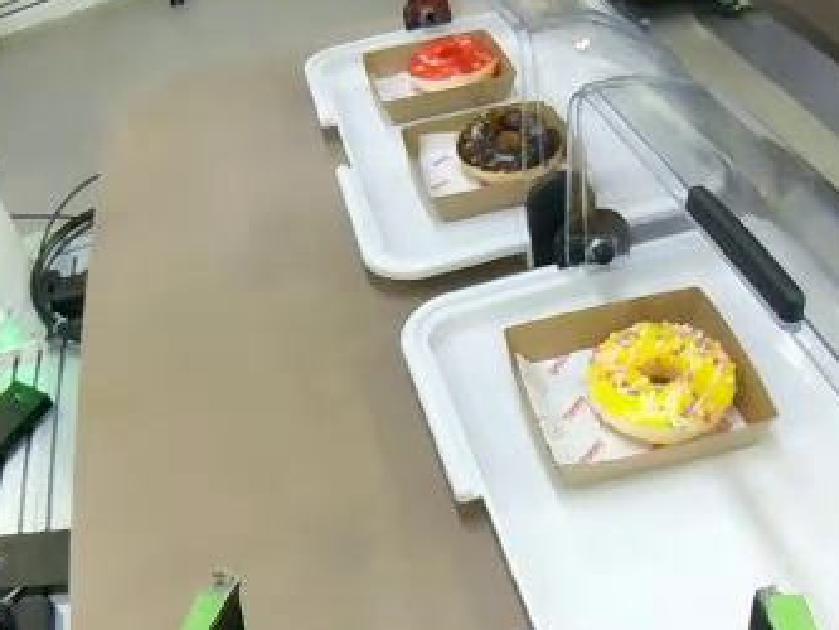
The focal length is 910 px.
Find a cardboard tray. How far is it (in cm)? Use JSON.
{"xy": [578, 331], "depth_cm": 62.0}
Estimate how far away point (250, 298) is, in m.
0.731
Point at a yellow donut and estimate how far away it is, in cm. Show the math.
Pixel: (661, 381)
Edge pixels: (588, 383), (734, 383)
Size in the image = 734 − 588 = 146 px
Physical size ≈ 9.2 cm
Distance = focal length × physical size ÷ size in the image = 910 × 9.2 ÷ 146 = 57.3 cm
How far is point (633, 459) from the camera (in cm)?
52.5
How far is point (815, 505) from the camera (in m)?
0.509
